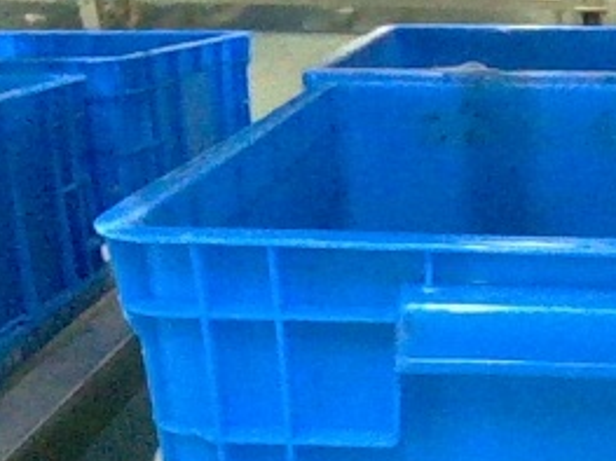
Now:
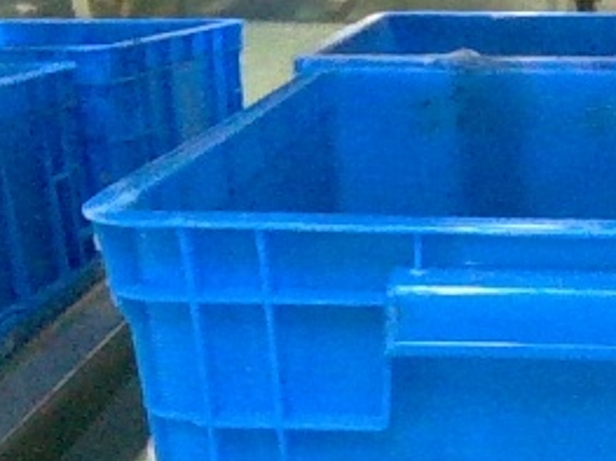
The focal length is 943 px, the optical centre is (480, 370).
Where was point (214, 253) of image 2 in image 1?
[224, 269]
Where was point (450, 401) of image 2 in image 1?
[460, 418]
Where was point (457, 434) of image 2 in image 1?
[466, 450]
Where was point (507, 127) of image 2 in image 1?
[514, 141]
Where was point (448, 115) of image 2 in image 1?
[456, 129]
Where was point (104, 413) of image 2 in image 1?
[111, 426]
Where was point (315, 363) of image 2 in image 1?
[324, 380]
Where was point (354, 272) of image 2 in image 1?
[365, 289]
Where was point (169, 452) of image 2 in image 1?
out of view
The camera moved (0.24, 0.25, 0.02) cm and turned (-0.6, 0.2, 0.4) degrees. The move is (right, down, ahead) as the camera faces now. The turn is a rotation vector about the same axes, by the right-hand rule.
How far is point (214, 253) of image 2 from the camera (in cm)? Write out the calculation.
Same point in image 1: (224, 269)
Lens distortion: small
With the camera's turn undone = (224, 269) rotated by (0.6, -0.2, -0.4) degrees = (219, 261)
Parallax in y = 261 - 253 = 8 px, too small to triangulate
Estimated depth ≈ 31.9 cm
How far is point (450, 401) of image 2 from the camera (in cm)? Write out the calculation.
Same point in image 1: (460, 418)
Lens distortion: small
With the camera's turn undone = (460, 418) rotated by (0.6, -0.2, -0.4) degrees = (457, 408)
Parallax in x = 457 - 450 = 7 px, too small to triangulate
Estimated depth ≈ 34.0 cm
